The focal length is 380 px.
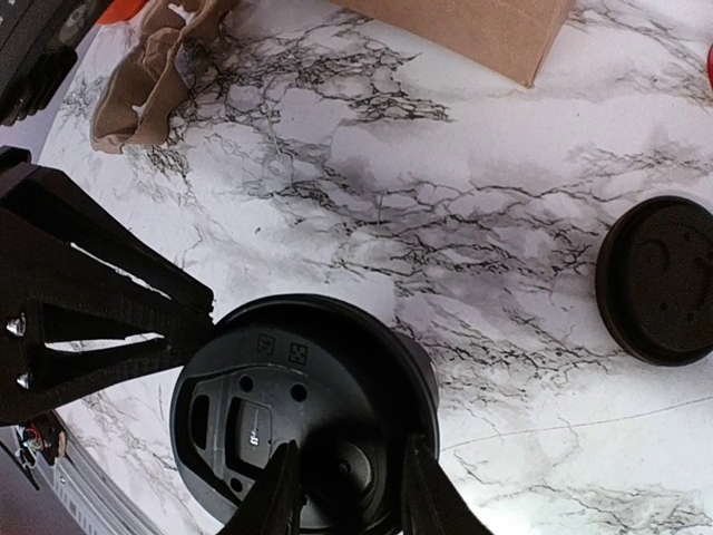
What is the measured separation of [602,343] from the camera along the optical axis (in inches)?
6.69

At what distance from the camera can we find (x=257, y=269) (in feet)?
0.821

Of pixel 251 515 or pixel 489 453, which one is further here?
pixel 489 453

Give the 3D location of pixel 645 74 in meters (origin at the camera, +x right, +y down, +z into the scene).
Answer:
(0.191, -0.121, 0.173)

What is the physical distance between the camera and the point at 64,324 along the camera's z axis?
119mm

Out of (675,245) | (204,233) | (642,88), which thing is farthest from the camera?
(204,233)

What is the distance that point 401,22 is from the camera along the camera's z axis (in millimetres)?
211

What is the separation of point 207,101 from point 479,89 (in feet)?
0.721

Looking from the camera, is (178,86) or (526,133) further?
(178,86)

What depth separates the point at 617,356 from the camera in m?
0.166

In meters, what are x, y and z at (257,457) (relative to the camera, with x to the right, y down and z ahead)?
(-0.027, 0.058, 0.103)

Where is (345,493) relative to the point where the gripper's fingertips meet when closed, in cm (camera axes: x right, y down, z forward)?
(-0.1, 0.9, -0.3)

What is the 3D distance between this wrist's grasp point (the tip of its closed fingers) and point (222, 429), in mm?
41

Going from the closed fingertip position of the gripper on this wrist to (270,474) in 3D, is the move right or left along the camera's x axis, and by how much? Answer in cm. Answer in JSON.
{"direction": "left", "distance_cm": 1.8}

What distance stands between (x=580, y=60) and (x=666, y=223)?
11.9 centimetres

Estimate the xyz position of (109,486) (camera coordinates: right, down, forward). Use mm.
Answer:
(-236, 221, 287)

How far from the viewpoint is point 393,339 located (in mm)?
103

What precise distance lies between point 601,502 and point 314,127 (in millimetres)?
295

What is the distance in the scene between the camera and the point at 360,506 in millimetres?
88

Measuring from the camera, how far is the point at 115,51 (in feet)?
1.270

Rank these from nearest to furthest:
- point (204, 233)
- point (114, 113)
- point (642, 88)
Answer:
point (642, 88) < point (204, 233) < point (114, 113)

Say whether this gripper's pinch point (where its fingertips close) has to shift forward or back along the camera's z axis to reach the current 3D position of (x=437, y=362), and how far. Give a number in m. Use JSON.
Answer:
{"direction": "forward", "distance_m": 0.108}

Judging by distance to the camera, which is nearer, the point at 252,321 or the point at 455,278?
the point at 252,321

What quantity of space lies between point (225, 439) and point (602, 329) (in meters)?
0.185

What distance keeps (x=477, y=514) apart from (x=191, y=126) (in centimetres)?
35.3

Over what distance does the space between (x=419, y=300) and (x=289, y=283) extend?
83 millimetres

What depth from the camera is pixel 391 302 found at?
0.215 metres
